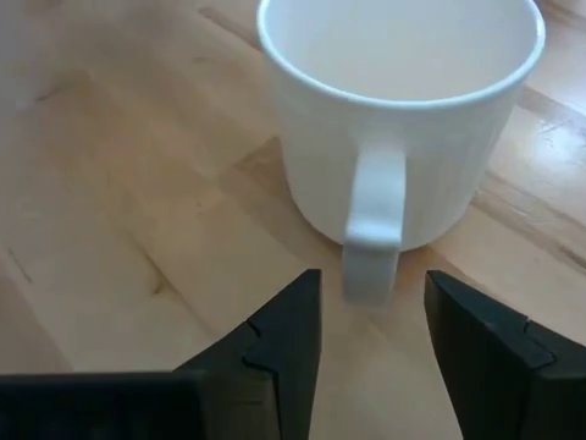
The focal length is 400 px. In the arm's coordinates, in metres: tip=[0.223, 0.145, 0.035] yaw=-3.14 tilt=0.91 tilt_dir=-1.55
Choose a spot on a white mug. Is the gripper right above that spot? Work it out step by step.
White mug: pixel (398, 72)
Where the gripper would land: (384, 285)
Error right in the picture: about 0.011 m
Error up in the picture: about 0.099 m
Picture right, in the arm's axes = (cos(yaw), sin(yaw)) = (cos(-3.14), sin(-3.14)) = (-1.000, -0.002)
Picture up, in the arm's axes = (-sin(yaw), cos(yaw)) = (0.002, -1.000)
Move = error right * picture right + error up * picture up = 0.011 * (-1.000, -0.002) + 0.099 * (0.002, -1.000) = (-0.011, -0.099) m
New position = tip + move = (0.223, 0.145) + (-0.011, -0.099) = (0.212, 0.046) m
Distance to move = sqrt((-0.011)^2 + (-0.099)^2) = 0.100 m
Lined up (within 0.02 m)? 0.100 >= 0.02, so no
